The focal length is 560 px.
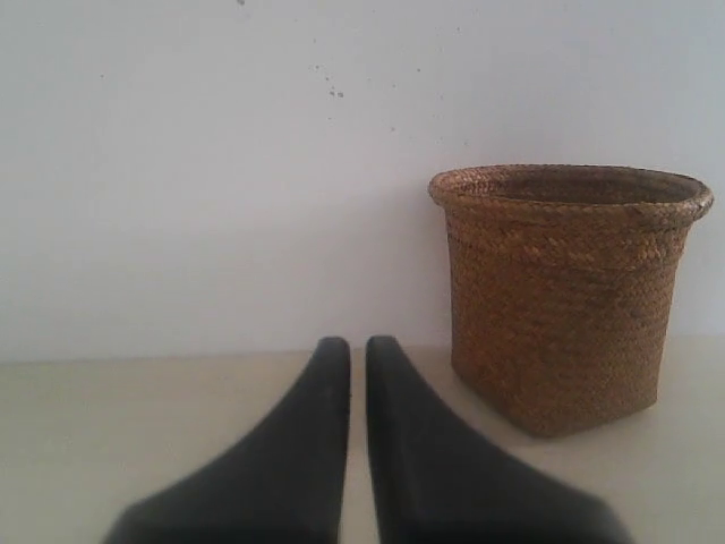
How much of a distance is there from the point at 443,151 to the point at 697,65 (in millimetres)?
315

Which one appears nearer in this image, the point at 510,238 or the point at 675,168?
the point at 510,238

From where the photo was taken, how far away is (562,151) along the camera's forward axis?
68.1 centimetres

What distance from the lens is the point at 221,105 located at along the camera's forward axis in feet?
2.01

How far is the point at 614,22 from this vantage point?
63.9 cm

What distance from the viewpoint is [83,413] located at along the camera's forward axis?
574mm

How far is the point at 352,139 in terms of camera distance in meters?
0.64

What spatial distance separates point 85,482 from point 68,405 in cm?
14.0

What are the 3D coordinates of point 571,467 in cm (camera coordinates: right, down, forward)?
(18.7, 19.5, 49.8)

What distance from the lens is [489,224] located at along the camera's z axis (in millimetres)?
493

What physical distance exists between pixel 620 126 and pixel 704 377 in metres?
0.31

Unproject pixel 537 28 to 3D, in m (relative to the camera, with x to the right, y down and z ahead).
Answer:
(0.199, -0.245, 0.633)

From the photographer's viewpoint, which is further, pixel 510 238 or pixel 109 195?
pixel 109 195

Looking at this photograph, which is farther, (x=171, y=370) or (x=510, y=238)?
(x=171, y=370)

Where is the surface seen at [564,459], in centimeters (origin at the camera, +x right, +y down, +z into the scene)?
(18.4, 19.2, 50.8)

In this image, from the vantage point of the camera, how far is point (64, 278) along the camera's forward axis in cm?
64.9

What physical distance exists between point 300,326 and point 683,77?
549 mm

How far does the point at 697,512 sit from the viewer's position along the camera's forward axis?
1.453ft

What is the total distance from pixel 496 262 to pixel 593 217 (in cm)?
9.5

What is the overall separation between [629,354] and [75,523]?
48.3 cm

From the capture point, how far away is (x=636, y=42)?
2.127 feet
